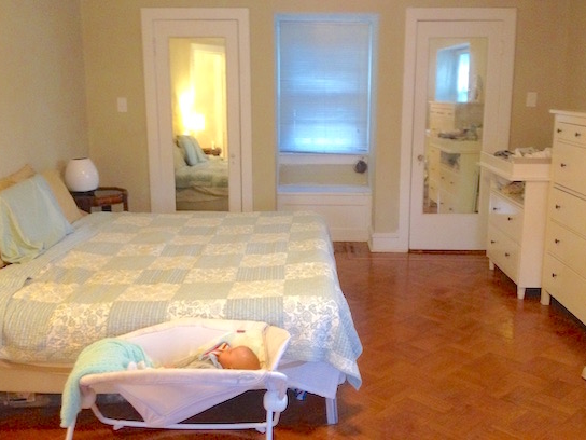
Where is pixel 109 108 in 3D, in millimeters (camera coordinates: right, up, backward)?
(-1539, 934, -5060)

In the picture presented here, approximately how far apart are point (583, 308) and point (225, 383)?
237 cm

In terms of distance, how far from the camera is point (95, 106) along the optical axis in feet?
16.6

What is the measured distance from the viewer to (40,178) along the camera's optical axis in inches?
138

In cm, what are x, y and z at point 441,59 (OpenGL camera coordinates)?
(122, 132, -497)

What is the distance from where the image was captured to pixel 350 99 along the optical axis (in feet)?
19.6

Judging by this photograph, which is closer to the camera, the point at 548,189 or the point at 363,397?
the point at 363,397

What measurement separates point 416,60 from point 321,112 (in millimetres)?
1309

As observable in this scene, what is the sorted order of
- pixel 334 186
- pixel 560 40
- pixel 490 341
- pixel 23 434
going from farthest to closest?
pixel 334 186, pixel 560 40, pixel 490 341, pixel 23 434

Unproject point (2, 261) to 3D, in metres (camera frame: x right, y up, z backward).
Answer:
(-1.41, -0.20, -2.94)

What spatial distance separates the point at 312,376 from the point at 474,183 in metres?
3.15

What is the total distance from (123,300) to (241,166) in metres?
2.74

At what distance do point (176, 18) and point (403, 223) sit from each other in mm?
2544

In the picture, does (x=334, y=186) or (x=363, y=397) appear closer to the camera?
(x=363, y=397)

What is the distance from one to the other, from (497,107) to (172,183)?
2808mm

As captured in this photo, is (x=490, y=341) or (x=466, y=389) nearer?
(x=466, y=389)

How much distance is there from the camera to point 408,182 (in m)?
5.15

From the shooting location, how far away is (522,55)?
16.2ft

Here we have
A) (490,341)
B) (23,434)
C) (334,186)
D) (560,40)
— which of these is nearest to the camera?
(23,434)

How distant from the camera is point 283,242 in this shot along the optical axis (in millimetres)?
3356

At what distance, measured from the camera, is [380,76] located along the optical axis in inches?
196

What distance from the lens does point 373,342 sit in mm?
3455

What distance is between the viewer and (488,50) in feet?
16.2
